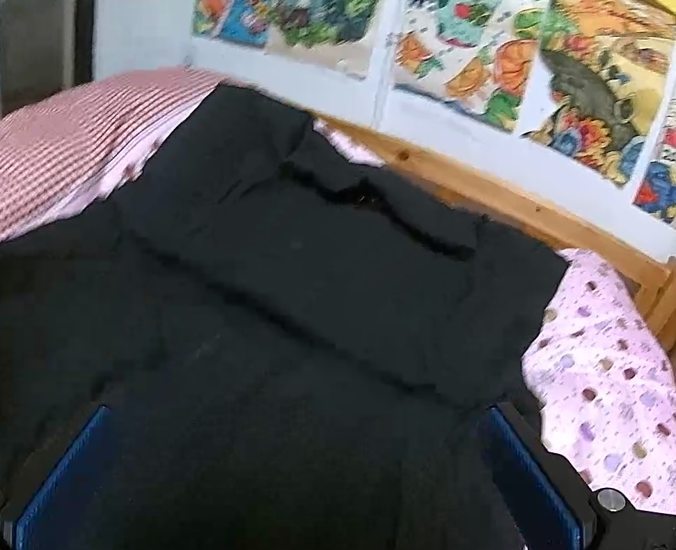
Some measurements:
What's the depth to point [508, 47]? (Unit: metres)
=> 0.683 metres
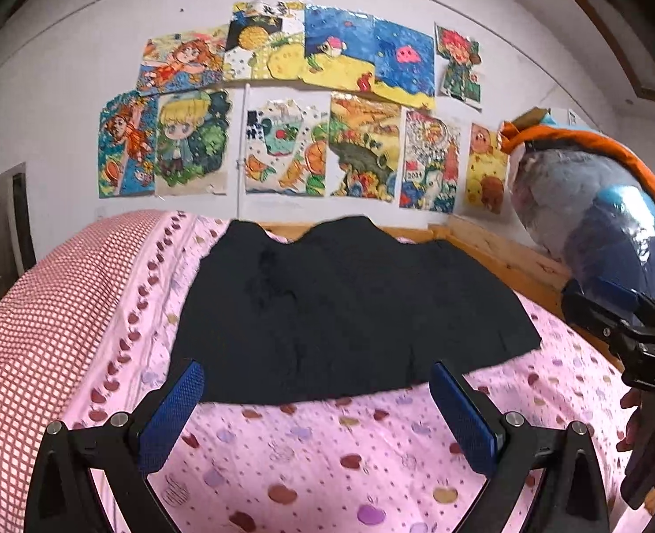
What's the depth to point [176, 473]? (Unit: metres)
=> 0.130 metres
